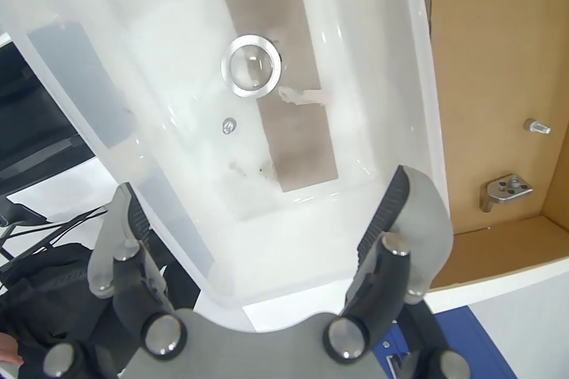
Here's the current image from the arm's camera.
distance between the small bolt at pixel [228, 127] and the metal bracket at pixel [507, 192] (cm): 30.0
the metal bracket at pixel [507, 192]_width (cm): 2.8
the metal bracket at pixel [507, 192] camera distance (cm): 25.3
